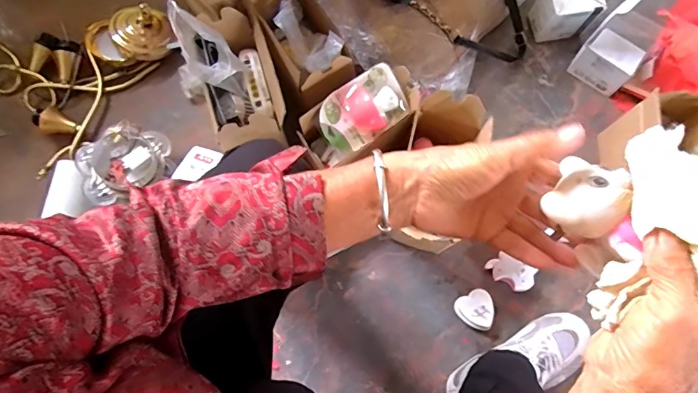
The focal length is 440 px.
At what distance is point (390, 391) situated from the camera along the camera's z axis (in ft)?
2.376

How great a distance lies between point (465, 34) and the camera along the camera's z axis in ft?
2.817

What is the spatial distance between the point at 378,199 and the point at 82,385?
7.70 inches

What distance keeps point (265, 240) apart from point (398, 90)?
1.602 feet

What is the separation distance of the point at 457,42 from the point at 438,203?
639mm

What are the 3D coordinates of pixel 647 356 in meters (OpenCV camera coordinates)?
(0.162, 0.087, 0.238)

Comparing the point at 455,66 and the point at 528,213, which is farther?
the point at 455,66

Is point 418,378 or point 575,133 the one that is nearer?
point 575,133

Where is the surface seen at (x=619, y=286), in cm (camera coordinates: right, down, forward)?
(16.1, 5.4, 26.1)

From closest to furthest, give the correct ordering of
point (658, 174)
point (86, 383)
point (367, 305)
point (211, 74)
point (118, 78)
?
1. point (86, 383)
2. point (658, 174)
3. point (211, 74)
4. point (367, 305)
5. point (118, 78)

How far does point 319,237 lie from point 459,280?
1.751 ft

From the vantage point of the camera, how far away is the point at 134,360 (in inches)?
10.71

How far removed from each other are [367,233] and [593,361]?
0.535 feet

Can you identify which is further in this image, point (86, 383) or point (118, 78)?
point (118, 78)

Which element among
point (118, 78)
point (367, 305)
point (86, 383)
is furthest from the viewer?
point (118, 78)

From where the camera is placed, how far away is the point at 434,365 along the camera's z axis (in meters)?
0.740

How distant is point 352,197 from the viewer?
304 mm

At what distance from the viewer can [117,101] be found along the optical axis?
89.7 centimetres

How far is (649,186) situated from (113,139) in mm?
770

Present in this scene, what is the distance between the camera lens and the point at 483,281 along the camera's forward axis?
77.8 centimetres

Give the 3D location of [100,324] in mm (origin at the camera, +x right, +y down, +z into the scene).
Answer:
(-136, 70, 241)

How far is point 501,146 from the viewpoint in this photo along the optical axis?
28.3 centimetres

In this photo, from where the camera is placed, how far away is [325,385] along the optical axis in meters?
0.731
